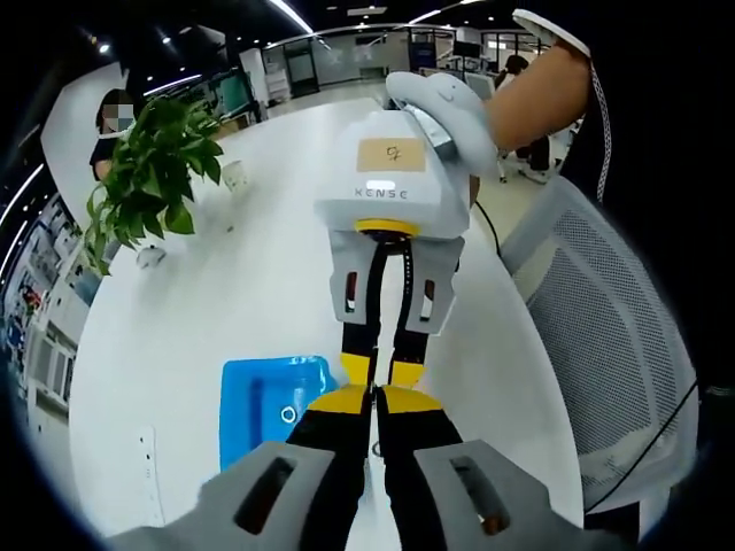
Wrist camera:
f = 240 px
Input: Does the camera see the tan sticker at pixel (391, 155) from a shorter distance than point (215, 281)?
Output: Yes
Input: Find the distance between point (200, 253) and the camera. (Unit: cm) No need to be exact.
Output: 43 cm
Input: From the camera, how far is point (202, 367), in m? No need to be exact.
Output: 0.27 m
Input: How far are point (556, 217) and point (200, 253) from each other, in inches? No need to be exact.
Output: 25 in
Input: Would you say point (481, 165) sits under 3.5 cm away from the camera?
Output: No
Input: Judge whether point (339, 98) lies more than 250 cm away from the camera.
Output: Yes
